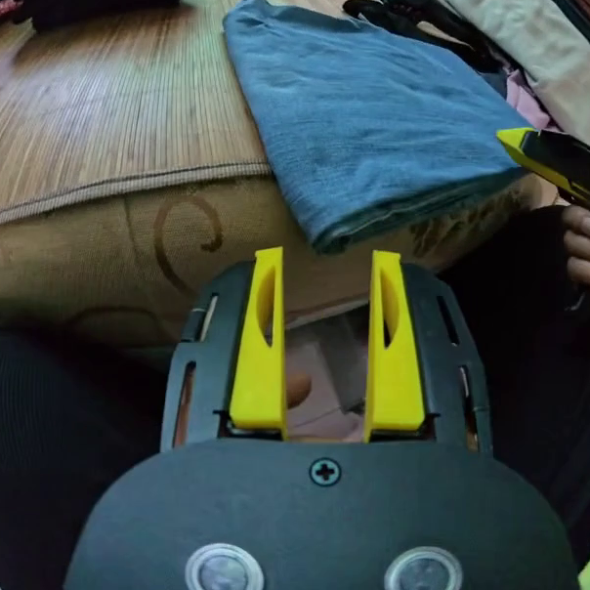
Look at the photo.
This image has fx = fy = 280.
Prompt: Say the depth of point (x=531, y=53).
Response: 0.313 m

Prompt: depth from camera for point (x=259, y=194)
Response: 0.216 m

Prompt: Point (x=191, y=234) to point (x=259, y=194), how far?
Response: 0.064 m

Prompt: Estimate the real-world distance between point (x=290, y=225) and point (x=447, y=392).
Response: 0.196 m

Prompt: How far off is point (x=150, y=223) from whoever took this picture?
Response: 0.195 m

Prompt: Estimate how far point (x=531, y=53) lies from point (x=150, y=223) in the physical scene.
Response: 0.826 m

